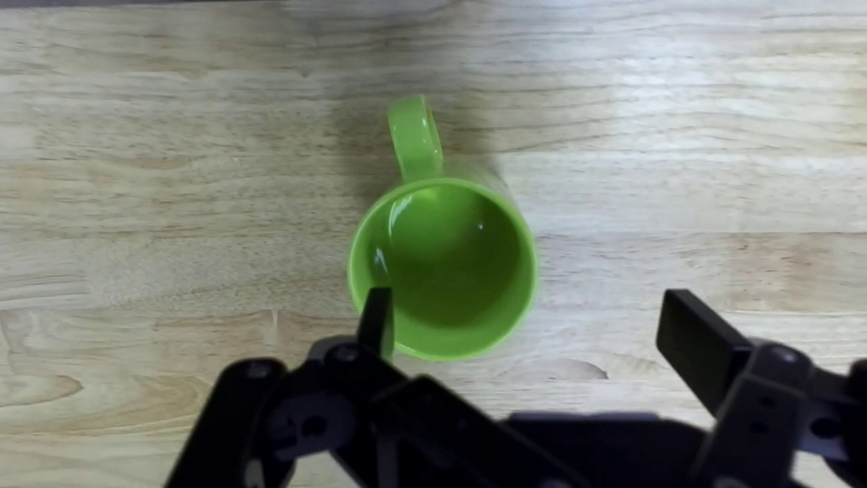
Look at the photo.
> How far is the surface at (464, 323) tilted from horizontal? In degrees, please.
85°
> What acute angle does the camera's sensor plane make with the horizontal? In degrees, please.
16°
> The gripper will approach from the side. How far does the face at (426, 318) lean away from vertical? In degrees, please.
3°
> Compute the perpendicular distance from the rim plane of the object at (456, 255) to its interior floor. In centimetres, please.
9.1cm
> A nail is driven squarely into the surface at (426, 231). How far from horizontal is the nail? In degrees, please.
87°
